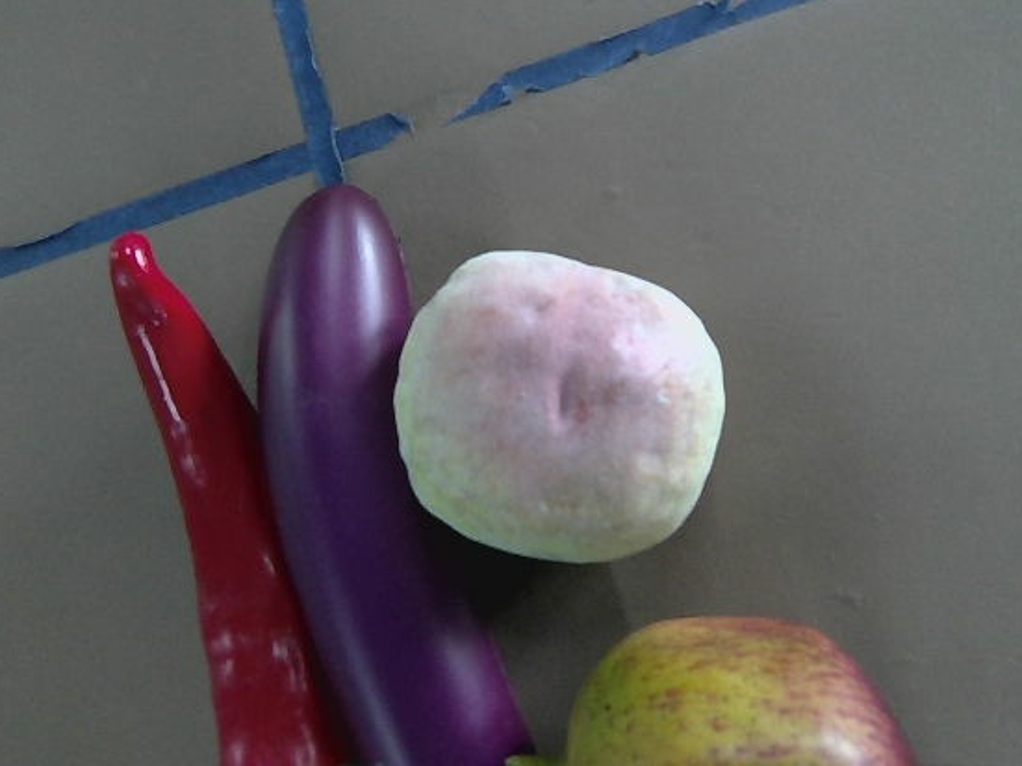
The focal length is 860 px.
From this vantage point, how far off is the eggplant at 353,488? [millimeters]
213 mm
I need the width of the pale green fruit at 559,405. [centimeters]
7.4 cm
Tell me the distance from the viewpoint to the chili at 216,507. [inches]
9.1 in
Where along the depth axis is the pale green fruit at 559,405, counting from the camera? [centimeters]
18.1 cm
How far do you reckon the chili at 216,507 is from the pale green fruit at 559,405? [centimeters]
11.1 cm
